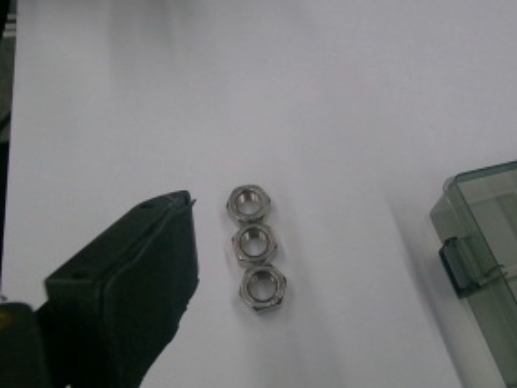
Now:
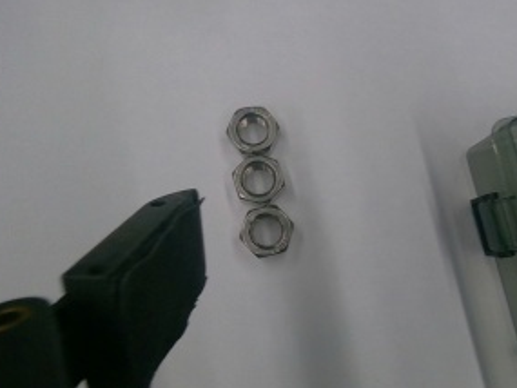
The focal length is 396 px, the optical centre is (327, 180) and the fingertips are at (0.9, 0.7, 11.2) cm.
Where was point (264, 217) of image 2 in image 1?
[260, 277]
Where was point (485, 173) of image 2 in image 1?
[445, 224]
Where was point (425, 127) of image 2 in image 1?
[392, 196]
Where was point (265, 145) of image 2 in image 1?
[259, 215]
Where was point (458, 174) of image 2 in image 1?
[425, 234]
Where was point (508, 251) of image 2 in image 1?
[474, 284]
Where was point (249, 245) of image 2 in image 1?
[247, 300]
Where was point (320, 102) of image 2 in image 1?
[303, 180]
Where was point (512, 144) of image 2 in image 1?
[460, 193]
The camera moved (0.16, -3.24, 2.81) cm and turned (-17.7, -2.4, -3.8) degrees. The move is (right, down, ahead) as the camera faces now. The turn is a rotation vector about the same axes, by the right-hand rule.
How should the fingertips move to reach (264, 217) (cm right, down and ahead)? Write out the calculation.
In image 1: (260, 277)
Lens distortion: small
Without the rotation = (260, 277) rotated by (17.7, 2.4, 3.8) degrees = (276, 149)
Disparity in y = 149 - 217 = -68 px
Pixels from centre = 149 - 180 = -31 px
Depth = (focal length · move down - pixels from centre · move ahead) / disparity = (396 · (-3.24) - (-31) · 2.81) / (-68) = (-1283.04 - (-87.11)) / (-68) = -1195.93 / (-68) = 17.6 cm
Right of the camera = (x - centre x) · depth / focal length = (264 - 327) · 17.6 / 396 = -2.8 cm
Down from the camera = (y - centre y) · depth / focal length = (217 - 180) · 17.6 / 396 = 1.6 cm
From the fingertips = (right, down, depth) - fingertips = (-2.8, 1.6, 17.6) - (0.9, 0.7, 11.2) = (-3.7, 0.9, 6.4) cm
Would the fingertips close on that exact spot? no
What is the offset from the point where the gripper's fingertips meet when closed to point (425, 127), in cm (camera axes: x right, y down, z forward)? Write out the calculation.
In image 1: (392, 196)
Lens distortion: small
Without the rotation = (392, 196) rotated by (17.7, 2.4, 3.8) degrees = (415, 76)
Disparity in y = 76 - 127 = -51 px
Pixels from centre = 76 - 180 = -104 px
Depth = (focal length · move down - pixels from centre · move ahead) / disparity = (396 · (-3.24) - (-104) · 2.81) / (-51) = (-1283.04 - (-292.24)) / (-51) = -990.8 / (-51) = 19.4 cm
Right of the camera = (x - centre x) · depth / focal length = (425 - 327) · 19.4 / 396 = 4.8 cm
Down from the camera = (y - centre y) · depth / focal length = (127 - 180) · 19.4 / 396 = -2.6 cm
From the fingertips = (right, down, depth) - fingertips = (4.8, -2.6, 19.4) - (0.9, 0.7, 11.2) = (3.9, -3.3, 8.2) cm
Would the fingertips close on that exact spot? no
